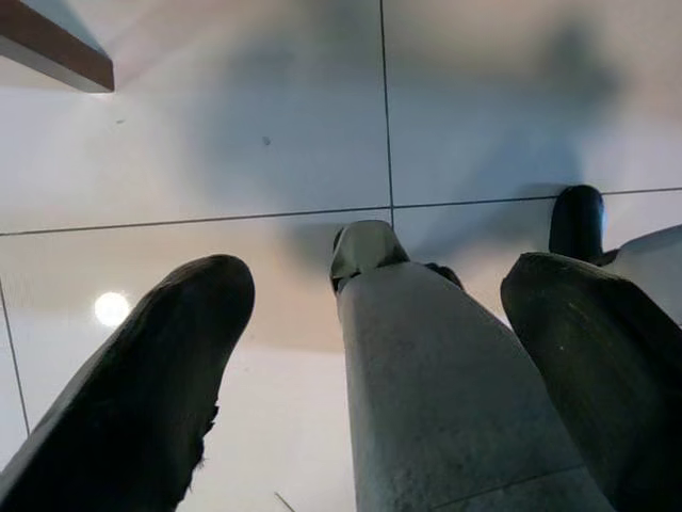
Prompt: Let me know the depth of the surface at (616,368). Roughly is fine.
Response: approx. 7 centimetres

Prompt: Please compare the surface at (549,392) and the surface at (78,205) and say which is nearer to the camera.
Response: the surface at (549,392)

Prompt: Estimate the distance from the camera to the surface at (291,222). Roughly is fine.
Response: approx. 59 centimetres

Prompt: Is the surface at (639,340) less than 2.7 centimetres from the camera? Yes or no?
Response: no

Prompt: What's the distance to the surface at (150,19) from the camera position? Roughly is fine.
Response: approx. 56 centimetres

Prompt: How far does the camera sit from the surface at (115,146)? Roughly is fine.
Response: approx. 58 centimetres

